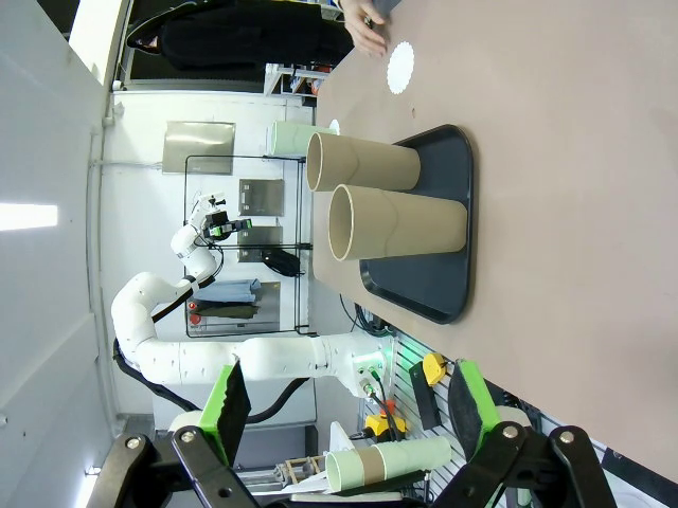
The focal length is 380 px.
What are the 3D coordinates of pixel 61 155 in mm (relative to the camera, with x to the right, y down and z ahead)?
(-2436, -959, 2641)

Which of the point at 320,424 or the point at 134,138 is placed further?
the point at 320,424

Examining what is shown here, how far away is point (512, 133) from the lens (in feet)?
1.223

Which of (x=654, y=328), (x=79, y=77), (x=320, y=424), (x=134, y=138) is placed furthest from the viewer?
(x=320, y=424)

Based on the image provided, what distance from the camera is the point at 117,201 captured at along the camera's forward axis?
11.946ft

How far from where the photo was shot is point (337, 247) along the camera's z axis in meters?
0.456

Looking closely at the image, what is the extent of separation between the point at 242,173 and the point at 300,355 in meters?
3.441

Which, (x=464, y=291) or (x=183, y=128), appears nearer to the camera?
(x=464, y=291)

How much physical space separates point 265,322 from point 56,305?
2213mm

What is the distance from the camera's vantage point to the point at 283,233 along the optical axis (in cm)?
418.7

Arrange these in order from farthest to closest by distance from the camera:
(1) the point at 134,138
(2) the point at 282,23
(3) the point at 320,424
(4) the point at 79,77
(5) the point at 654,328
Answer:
(3) the point at 320,424 > (1) the point at 134,138 > (4) the point at 79,77 > (2) the point at 282,23 > (5) the point at 654,328

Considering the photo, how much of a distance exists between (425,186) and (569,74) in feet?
0.929

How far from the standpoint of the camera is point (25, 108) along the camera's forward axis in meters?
1.896

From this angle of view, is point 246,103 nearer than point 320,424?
Yes

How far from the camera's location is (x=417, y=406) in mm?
816

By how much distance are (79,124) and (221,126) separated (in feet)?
5.096

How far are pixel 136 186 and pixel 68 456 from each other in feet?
9.260

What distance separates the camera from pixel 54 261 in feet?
8.729

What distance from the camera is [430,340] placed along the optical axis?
0.543m

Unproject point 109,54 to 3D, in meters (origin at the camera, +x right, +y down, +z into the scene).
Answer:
(-2.431, -2.209, 3.094)

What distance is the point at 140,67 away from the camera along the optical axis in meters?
3.558

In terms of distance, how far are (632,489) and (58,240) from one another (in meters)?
3.744

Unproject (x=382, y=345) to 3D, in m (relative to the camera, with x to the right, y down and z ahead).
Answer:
(0.106, 0.207, 0.973)
